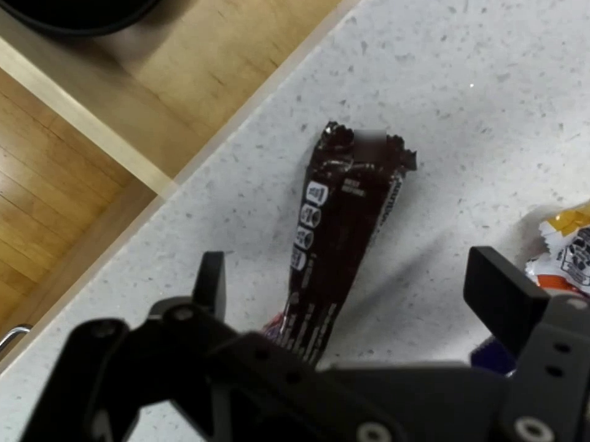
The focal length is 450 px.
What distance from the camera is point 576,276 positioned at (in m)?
0.18

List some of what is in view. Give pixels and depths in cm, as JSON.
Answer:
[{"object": "dark brown wrapped bar", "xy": [340, 228], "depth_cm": 15.8}]

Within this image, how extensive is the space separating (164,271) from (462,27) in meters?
0.15

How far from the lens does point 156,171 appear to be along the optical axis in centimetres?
23.8

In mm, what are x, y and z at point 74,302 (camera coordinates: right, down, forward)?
(-101, 37, 199)

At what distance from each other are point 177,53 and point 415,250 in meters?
0.21

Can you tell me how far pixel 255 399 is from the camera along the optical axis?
84 mm

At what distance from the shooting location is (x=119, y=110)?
249mm

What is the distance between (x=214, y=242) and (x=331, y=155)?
6.4 cm

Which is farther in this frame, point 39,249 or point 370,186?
point 39,249

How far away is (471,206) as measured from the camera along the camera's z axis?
0.610 ft

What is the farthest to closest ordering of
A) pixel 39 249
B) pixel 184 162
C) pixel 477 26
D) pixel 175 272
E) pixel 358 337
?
pixel 39 249 → pixel 184 162 → pixel 358 337 → pixel 175 272 → pixel 477 26

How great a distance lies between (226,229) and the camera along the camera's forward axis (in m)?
0.18

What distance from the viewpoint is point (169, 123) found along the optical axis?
294mm

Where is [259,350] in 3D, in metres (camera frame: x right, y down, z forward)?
(-0.007, 0.027, 0.092)

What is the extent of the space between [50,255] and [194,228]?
1.16m

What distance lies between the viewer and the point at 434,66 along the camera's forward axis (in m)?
0.16

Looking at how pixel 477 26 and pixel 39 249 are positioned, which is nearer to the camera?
pixel 477 26
